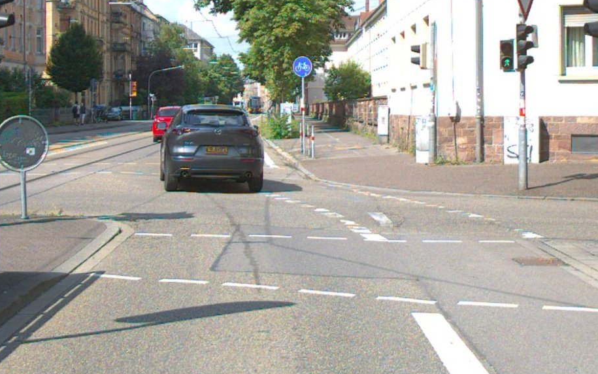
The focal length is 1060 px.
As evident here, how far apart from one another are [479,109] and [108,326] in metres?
18.2

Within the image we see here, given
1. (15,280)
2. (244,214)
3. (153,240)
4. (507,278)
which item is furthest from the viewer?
(244,214)

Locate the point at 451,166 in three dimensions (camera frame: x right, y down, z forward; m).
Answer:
(3.51, -0.45, 24.23)

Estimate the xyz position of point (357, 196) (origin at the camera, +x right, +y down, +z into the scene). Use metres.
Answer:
(1.02, 0.16, 18.42)

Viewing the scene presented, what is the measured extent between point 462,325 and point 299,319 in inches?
47.8

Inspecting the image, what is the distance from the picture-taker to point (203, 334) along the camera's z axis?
7347 millimetres

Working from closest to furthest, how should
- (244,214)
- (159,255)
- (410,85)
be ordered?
(159,255), (244,214), (410,85)

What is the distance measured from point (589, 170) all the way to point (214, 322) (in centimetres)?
1592

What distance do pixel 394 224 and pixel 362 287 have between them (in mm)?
5183

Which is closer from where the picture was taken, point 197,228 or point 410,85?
point 197,228

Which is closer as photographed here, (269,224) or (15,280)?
(15,280)

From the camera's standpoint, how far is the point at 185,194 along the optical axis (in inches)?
736

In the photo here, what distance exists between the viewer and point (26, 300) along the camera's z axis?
323 inches

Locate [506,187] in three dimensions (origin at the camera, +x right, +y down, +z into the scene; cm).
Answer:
(401, 0, 2034)

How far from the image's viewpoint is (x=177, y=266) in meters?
10.3

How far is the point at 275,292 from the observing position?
9.05 metres

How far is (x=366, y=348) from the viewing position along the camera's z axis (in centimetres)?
712

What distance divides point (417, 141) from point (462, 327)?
1837 centimetres

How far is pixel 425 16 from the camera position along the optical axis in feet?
88.9

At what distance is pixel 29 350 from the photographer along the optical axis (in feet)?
22.2

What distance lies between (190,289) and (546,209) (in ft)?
27.2

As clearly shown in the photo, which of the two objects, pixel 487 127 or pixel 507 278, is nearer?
pixel 507 278

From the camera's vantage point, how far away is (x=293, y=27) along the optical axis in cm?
5208
